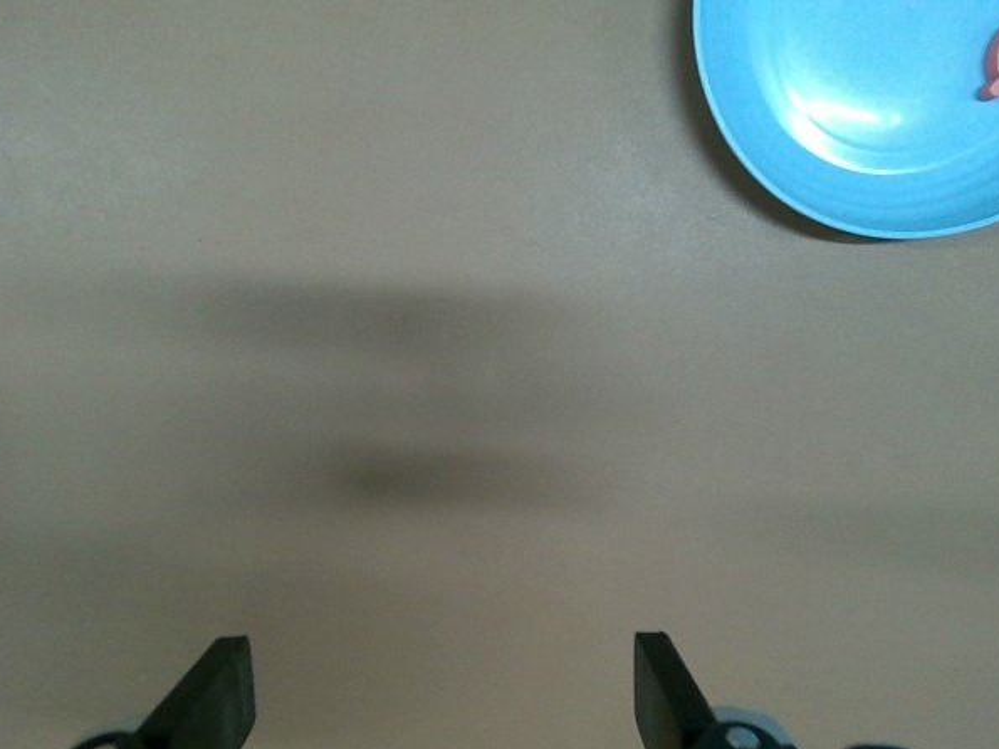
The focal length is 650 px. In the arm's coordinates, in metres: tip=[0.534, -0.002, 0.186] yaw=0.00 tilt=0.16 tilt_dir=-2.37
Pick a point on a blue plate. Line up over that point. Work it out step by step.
Blue plate: pixel (872, 118)
Going straight down, the gripper lands at: (502, 438)
Gap right in the picture ≈ 0.170 m
Gap up in the picture ≈ 0.154 m
Picture right, in the arm's axes = (cos(yaw), sin(yaw)) = (cos(0.00), sin(0.00)) = (1.000, 0.000)
Picture up, in the arm's axes = (-sin(yaw), cos(yaw)) = (0.000, 1.000)
Move = gap right × picture right + gap up × picture up = 0.170 × (1.000, 0.000) + 0.154 × (0.000, 1.000) = (0.170, 0.154) m
Goal = tip + move = (0.534, -0.002) + (0.170, 0.154) = (0.704, 0.152) m
Distance to move = √(0.170² + 0.154²) = 0.229 m
Already lined up (within 0.02 m)? 0.229 ≥ 0.02, so no
